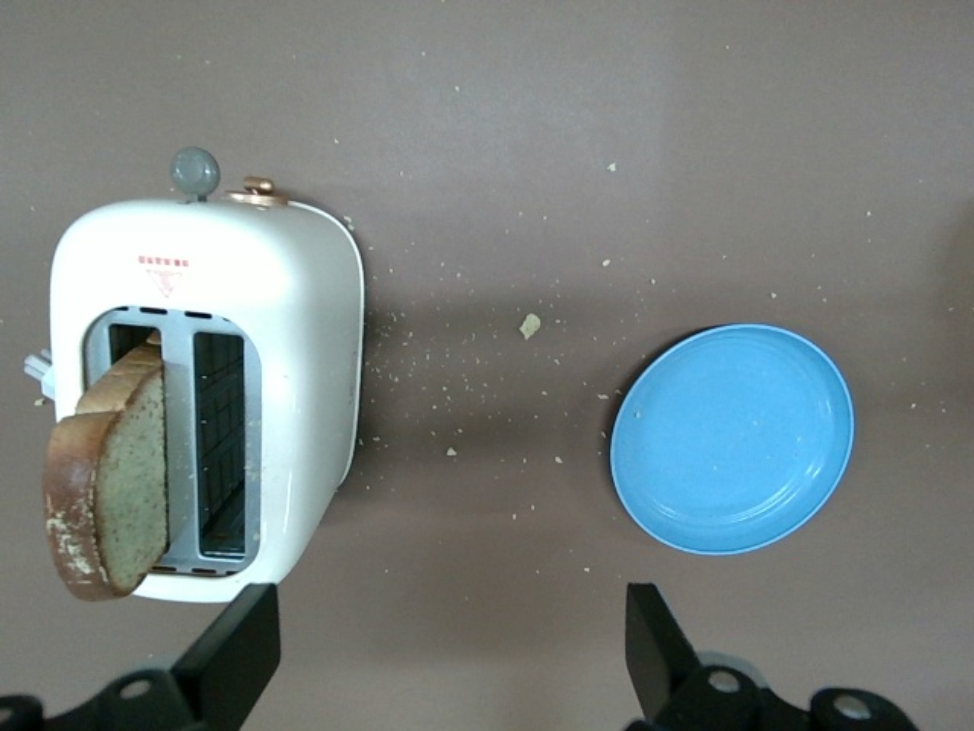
Prompt: Does the TCP fall short of the white toaster at pixel (291, 337) after 20 centimeters along its heading? (yes/no)
Response: no

Prompt: Compute the lateral displacement of the white toaster at pixel (291, 337) from the center of the fingertips. No need to be exact.
Response: 9 centimeters left

